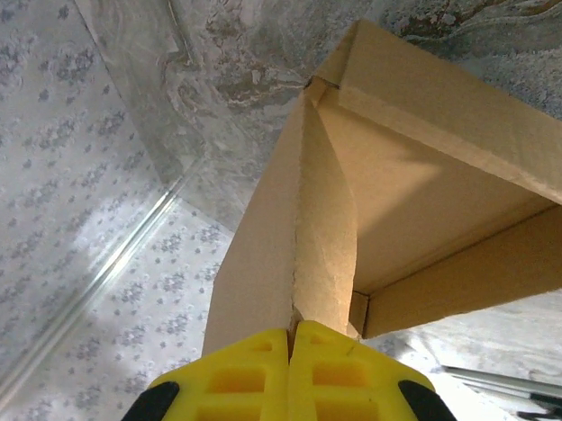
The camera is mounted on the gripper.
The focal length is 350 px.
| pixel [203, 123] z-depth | 0.400 m |
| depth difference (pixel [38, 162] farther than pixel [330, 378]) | 0.343 m |
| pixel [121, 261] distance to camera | 0.741 m |
